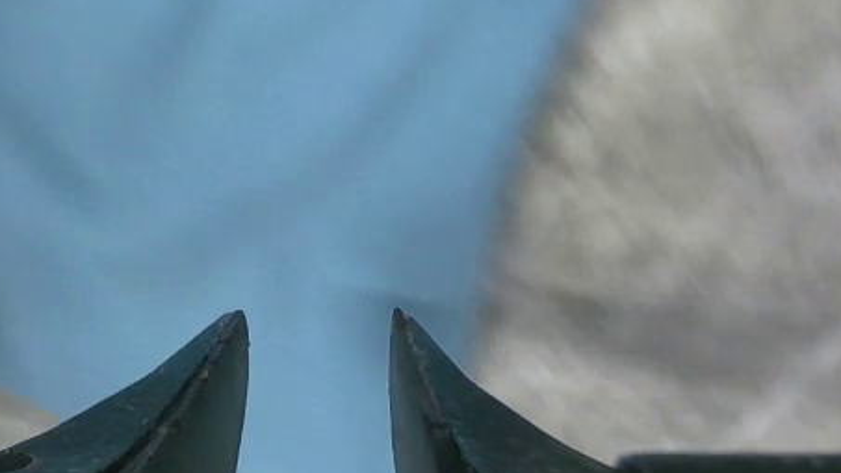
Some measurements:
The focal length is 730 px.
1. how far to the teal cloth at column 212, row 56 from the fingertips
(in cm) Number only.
8.7
